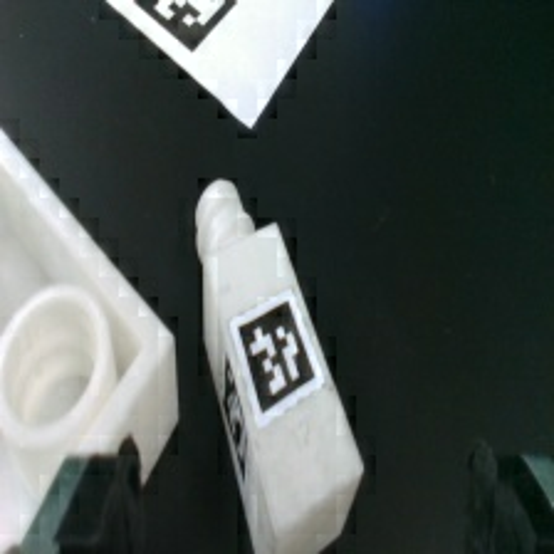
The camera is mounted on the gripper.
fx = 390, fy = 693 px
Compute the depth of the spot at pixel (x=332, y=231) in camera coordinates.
Approximately 199 mm.
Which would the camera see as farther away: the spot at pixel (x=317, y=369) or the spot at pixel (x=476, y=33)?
The spot at pixel (x=476, y=33).
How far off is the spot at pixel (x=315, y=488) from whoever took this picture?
Approximately 114 mm.
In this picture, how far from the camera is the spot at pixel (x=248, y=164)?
Approximately 209 mm.
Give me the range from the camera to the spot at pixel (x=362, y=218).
Approximately 206 mm.
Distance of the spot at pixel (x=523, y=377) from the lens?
Approximately 182 mm.
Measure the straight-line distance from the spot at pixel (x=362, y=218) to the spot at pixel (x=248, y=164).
Approximately 63 mm.
